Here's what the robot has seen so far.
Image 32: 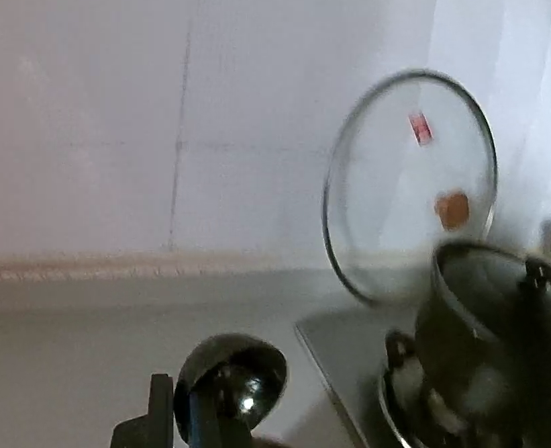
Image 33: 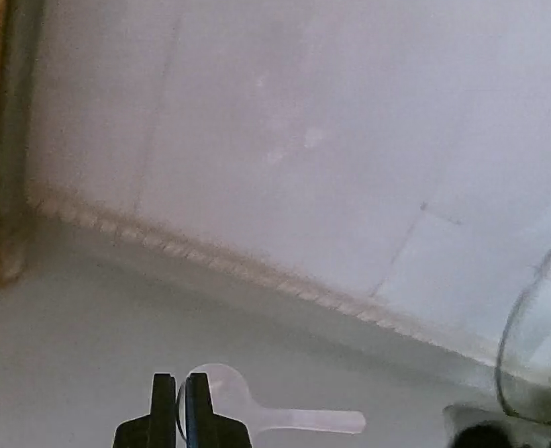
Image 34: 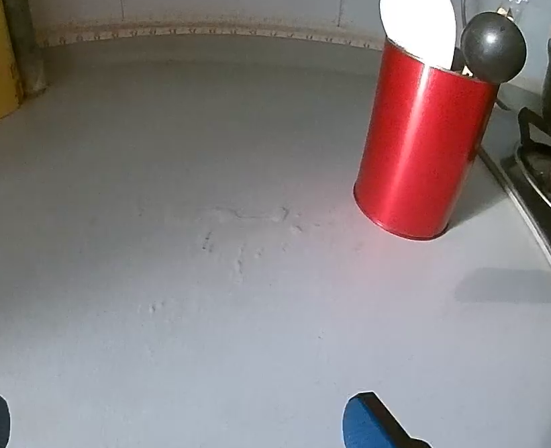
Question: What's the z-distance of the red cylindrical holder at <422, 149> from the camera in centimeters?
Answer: Approximately 26.5 centimetres.

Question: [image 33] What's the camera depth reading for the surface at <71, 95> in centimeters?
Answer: Approximately 38.5 centimetres.

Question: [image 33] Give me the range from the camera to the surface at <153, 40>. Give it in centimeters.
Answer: Approximately 36.2 centimetres.

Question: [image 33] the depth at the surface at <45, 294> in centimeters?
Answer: Approximately 36.6 centimetres.

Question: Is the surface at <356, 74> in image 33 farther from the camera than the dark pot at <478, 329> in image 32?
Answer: Yes.

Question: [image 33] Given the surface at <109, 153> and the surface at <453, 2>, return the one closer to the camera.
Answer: The surface at <453, 2>.

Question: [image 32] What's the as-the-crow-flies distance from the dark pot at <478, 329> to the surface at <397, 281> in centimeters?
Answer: Approximately 31.4 centimetres.

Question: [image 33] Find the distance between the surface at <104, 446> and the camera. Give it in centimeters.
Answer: Approximately 26.2 centimetres.

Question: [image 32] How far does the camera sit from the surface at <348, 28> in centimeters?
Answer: Approximately 41.9 centimetres.

